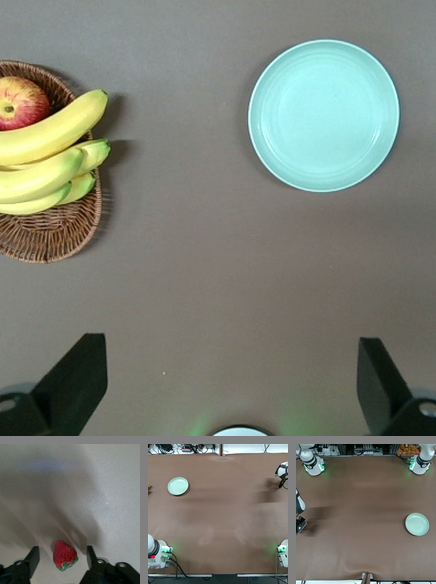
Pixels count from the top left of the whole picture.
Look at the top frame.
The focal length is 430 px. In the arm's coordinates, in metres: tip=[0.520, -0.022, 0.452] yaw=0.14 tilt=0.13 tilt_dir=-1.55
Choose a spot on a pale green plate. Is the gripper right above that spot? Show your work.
Pale green plate: pixel (264, 120)
Going straight down, the gripper lands at: (257, 176)
Offset right in the image ≈ 0.011 m
Offset up in the image ≈ 0.078 m
Image right, in the arm's axes = (cos(yaw), sin(yaw)) = (cos(0.14), sin(0.14)) = (0.990, 0.140)
Image up, in the arm's axes = (-sin(yaw), cos(yaw)) = (-0.140, 0.990)
Move = offset right * image right + offset up * image up = 0.011 * (0.990, 0.140) + 0.078 * (-0.140, 0.990) = (0.000, 0.079) m
New position = tip + move = (0.520, -0.022) + (0.000, 0.079) = (0.520, 0.057) m
Distance to move = sqrt(0.000^2 + 0.079^2) = 0.079 m
Lined up (within 0.02 m)? 0.079 >= 0.02, so no
